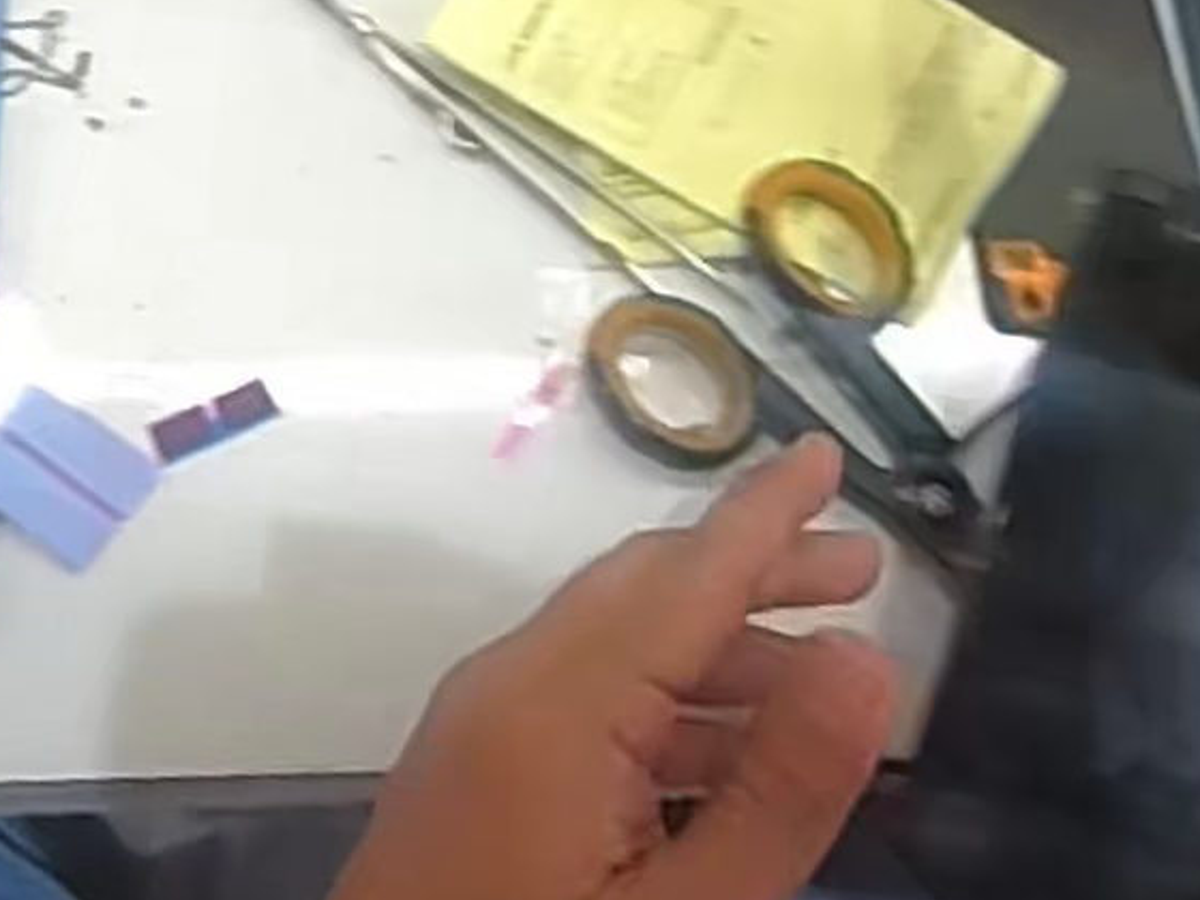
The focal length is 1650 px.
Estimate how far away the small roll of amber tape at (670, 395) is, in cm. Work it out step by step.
Edge pixels: (670, 295), (670, 472)
Actual span ≈ 4.3 cm
Span in pixels = 472 - 295 = 177 px
Depth = focal length × actual span / span in pixels = 1650 × 4.3 / 177 = 40.1 cm
